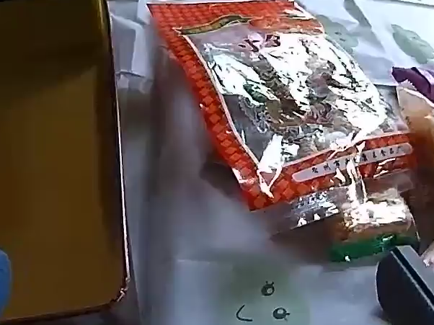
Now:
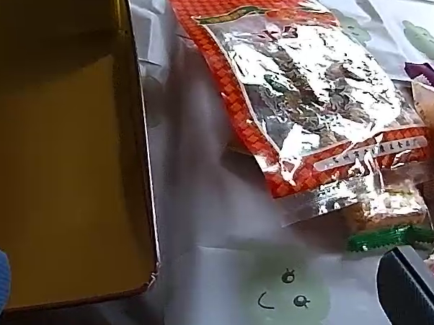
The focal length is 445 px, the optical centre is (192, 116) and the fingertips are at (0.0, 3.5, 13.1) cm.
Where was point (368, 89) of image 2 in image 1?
[350, 96]
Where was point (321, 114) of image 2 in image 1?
[301, 124]
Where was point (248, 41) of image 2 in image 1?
[229, 51]
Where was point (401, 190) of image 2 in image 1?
[385, 199]
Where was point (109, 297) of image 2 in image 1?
[82, 311]
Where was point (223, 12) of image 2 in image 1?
[205, 22]
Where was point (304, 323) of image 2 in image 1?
out of view
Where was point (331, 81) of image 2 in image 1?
[313, 89]
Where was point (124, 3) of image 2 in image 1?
[105, 15]
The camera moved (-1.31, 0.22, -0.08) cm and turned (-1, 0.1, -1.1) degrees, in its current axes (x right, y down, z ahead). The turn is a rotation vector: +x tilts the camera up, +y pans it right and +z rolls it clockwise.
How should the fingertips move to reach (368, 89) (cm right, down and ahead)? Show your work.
Same point in image 1: (350, 96)
Lens distortion: too large to triangulate
Depth ≈ 27.1 cm
Right of the camera ≈ 11.3 cm
Down from the camera ≈ -1.7 cm
Offset = (right, down, depth) − fingertips = (11.3, -1.7, 27.1) − (0.0, 3.5, 13.1) = (11.3, -5.2, 14.0) cm
Between the fingers? no
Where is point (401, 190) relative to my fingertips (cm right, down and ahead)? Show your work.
Same point in image 1: (385, 199)
Lens distortion: too large to triangulate
Depth ≈ 23.9 cm
Right of the camera ≈ 12.3 cm
Down from the camera ≈ 4.4 cm
Offset = (right, down, depth) − fingertips = (12.3, 4.4, 23.9) − (0.0, 3.5, 13.1) = (12.3, 0.9, 10.8) cm
Between the fingers? no
